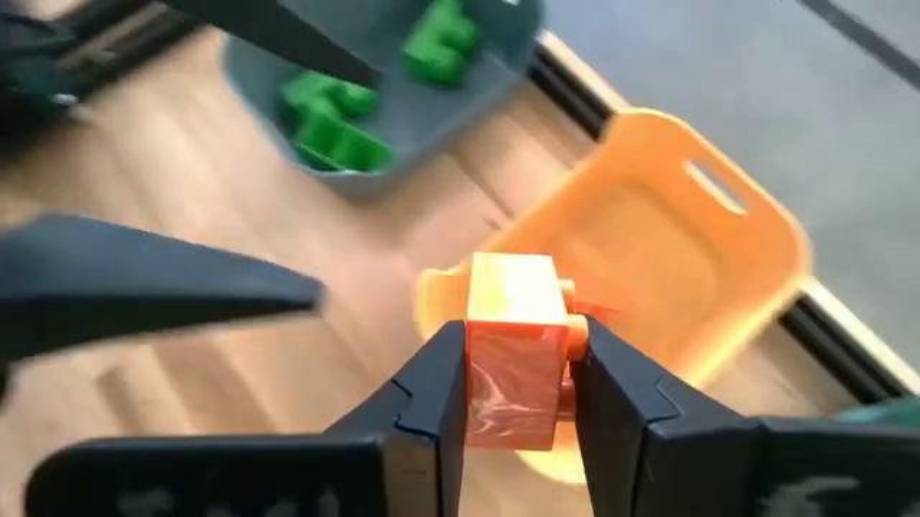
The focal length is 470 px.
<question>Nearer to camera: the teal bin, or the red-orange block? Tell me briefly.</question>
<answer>I'd say the red-orange block.</answer>
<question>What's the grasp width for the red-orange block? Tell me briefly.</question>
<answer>Maybe 19 millimeters.</answer>
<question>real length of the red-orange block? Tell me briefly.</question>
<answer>Maybe 44 millimeters.</answer>
